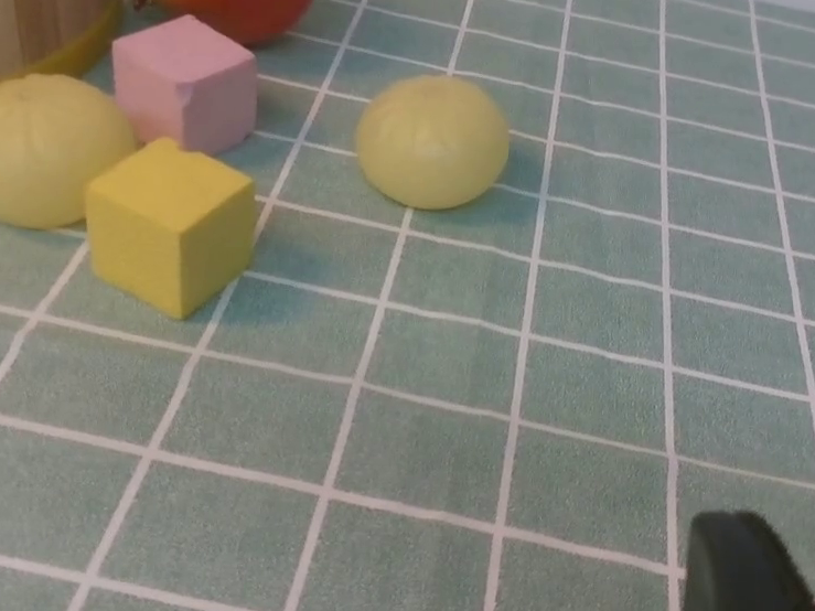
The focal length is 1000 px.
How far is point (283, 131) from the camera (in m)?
0.391
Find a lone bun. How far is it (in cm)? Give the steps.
Pixel: (431, 142)
Opposite edges: (354, 142), (510, 142)
Span in the image = 510 − 354 = 156 px
True span ≈ 5.6 cm
Depth = focal length × true span ÷ span in the image = 1000 × 5.6 ÷ 156 = 35.9 cm
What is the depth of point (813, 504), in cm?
29.2
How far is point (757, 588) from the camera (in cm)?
9.1
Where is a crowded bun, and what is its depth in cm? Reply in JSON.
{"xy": [31, 149], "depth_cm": 31.1}
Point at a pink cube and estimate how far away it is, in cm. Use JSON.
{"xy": [188, 81], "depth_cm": 34.2}
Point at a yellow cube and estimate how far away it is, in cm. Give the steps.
Pixel: (168, 224)
Opposite edges: (90, 182), (247, 267)
Span in the image = √((247 − 90)² + (267 − 182)²) = 179 px
True span ≈ 5.5 cm
Depth = focal length × true span ÷ span in the image = 1000 × 5.5 ÷ 179 = 30.7 cm
